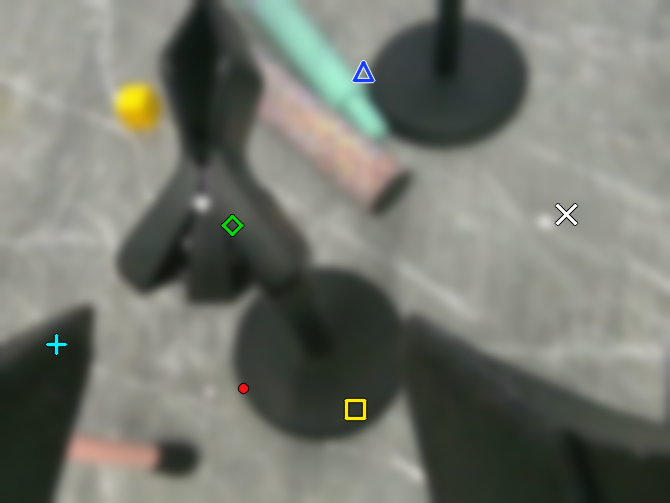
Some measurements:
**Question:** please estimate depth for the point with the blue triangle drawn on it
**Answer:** about 0.433 m

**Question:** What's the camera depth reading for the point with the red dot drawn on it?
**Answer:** about 0.322 m

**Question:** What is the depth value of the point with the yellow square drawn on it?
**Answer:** about 0.310 m

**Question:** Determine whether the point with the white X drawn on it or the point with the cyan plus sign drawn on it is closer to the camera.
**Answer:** the point with the cyan plus sign drawn on it

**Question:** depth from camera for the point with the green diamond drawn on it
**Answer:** about 0.133 m

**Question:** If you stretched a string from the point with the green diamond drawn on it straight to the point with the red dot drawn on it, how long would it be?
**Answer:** about 0.213 m

